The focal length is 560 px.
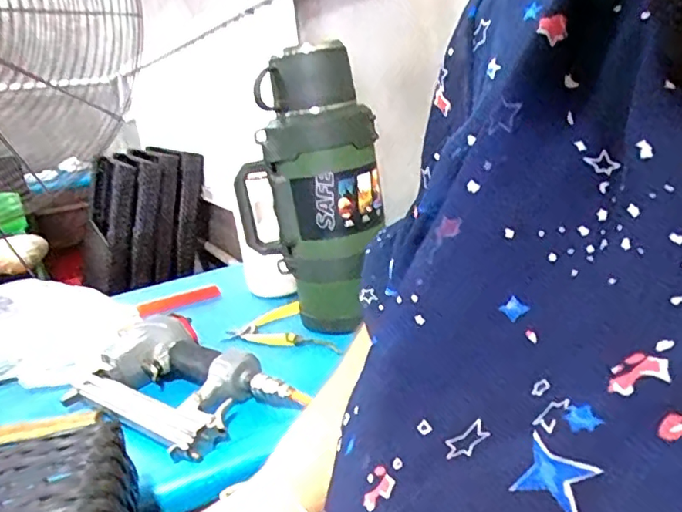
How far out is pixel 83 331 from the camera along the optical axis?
32.84 inches

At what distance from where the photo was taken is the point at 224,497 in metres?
0.28

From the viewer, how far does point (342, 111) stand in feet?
2.31

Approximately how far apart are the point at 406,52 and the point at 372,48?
0.07m

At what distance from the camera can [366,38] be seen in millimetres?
986

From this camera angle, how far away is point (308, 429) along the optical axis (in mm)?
313

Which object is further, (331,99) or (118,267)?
(118,267)

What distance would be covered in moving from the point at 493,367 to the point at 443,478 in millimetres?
38

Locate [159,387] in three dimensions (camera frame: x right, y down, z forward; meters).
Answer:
(-0.222, 0.161, 0.689)

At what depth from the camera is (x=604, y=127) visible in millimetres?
176

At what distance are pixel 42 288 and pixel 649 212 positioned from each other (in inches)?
31.43

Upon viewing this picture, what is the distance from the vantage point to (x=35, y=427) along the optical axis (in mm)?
604

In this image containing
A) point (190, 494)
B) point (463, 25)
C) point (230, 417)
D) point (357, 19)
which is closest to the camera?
point (463, 25)

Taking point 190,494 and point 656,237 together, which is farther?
point 190,494

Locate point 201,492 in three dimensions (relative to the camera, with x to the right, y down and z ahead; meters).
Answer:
(-0.127, 0.215, 0.512)

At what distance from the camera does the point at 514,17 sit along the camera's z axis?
0.23 meters

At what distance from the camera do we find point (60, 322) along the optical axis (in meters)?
0.81

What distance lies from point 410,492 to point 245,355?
47.2 centimetres

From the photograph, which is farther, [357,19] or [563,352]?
[357,19]

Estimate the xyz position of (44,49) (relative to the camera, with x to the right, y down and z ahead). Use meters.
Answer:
(-0.525, -0.365, 0.996)

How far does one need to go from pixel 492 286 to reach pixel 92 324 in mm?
783

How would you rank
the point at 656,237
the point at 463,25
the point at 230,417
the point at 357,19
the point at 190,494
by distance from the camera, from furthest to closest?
the point at 357,19, the point at 230,417, the point at 190,494, the point at 463,25, the point at 656,237

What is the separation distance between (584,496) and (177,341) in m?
0.63
